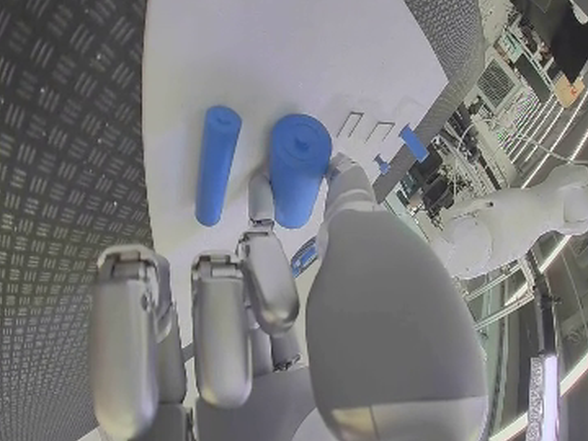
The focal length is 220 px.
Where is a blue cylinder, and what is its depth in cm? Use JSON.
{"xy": [221, 124], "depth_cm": 7.3}
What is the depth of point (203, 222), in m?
0.103
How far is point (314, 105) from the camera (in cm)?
12.2
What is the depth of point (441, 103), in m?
0.358
